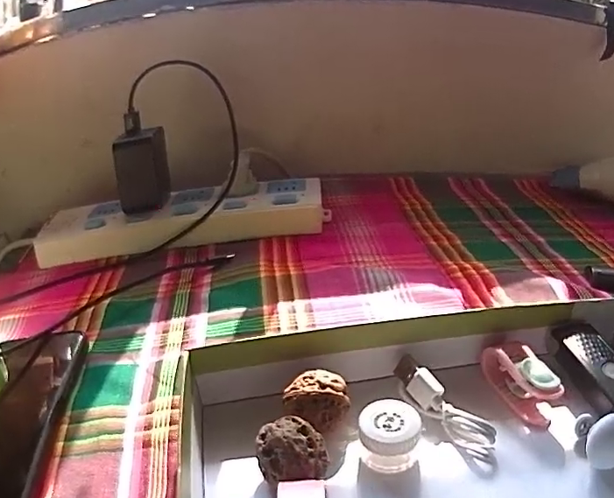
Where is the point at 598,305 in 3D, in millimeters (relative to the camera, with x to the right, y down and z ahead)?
(161, 26, 269)

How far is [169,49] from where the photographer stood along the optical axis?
0.517 metres

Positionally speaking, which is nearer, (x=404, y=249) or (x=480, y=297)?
(x=480, y=297)

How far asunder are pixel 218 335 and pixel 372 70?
13.55 inches

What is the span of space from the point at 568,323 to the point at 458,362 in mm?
67

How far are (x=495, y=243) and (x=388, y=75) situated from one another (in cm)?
22.7

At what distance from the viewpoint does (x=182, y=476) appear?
0.181m

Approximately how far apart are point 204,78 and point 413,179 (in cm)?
24.4

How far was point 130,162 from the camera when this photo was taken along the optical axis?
0.441 meters

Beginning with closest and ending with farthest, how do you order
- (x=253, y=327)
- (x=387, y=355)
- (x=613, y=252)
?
(x=387, y=355) → (x=253, y=327) → (x=613, y=252)

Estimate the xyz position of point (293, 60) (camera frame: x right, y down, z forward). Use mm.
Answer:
(-22, -194, 534)

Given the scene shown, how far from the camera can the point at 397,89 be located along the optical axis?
551 millimetres

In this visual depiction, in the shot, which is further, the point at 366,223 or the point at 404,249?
the point at 366,223

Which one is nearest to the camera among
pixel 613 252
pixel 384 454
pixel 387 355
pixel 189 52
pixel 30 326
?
pixel 384 454

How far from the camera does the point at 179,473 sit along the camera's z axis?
180 millimetres

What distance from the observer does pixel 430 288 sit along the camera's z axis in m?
0.353

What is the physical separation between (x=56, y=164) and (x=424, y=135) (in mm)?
395

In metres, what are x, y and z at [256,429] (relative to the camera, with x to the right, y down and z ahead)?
(-0.026, 0.083, 0.243)

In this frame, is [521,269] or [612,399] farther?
[521,269]

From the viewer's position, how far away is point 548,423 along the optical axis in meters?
0.229

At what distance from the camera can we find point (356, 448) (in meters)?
0.228

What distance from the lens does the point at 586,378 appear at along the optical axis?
0.234m

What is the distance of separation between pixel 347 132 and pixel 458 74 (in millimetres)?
132
